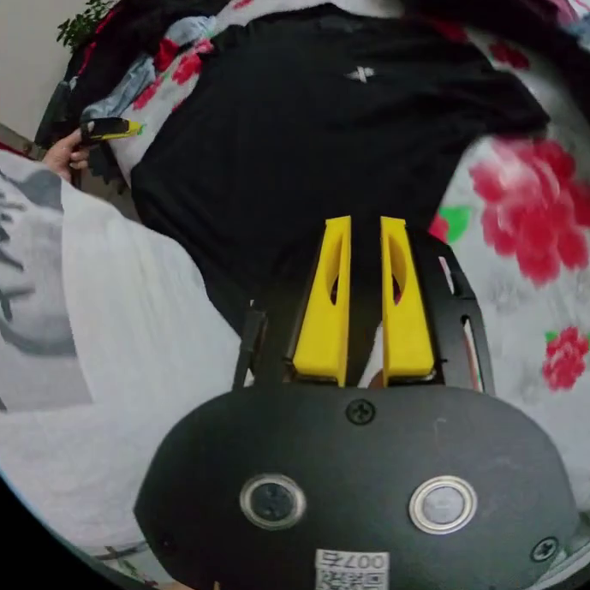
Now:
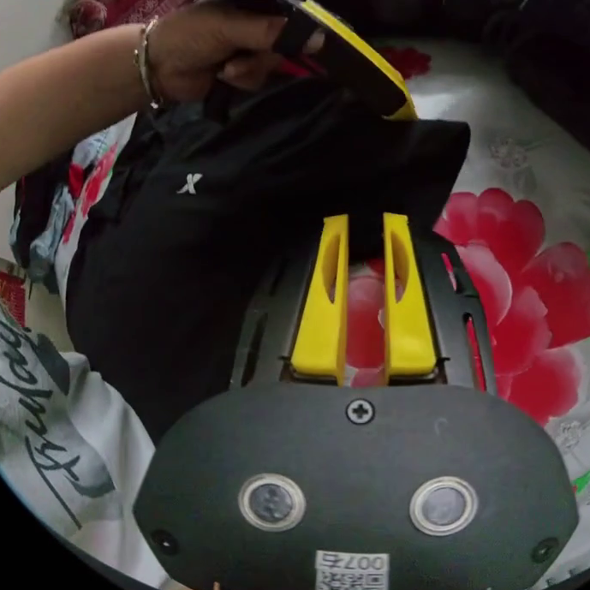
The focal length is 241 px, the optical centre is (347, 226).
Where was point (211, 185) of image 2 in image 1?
[384, 80]
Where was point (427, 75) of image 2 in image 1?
[527, 72]
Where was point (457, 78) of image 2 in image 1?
[543, 80]
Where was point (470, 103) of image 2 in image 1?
[548, 97]
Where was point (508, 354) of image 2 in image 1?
[554, 218]
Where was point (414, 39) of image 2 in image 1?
[520, 46]
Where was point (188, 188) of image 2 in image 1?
[360, 77]
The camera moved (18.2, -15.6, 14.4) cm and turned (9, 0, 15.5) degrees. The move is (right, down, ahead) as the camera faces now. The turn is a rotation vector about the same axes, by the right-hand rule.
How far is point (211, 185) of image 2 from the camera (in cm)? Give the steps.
Match in image 1: (384, 80)
Lens distortion: too large to triangulate
Depth by eye ≈ 28.4 cm
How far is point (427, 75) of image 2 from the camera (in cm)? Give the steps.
Match in image 1: (527, 72)
Lens distortion: too large to triangulate
Depth by eye ≈ 27.5 cm
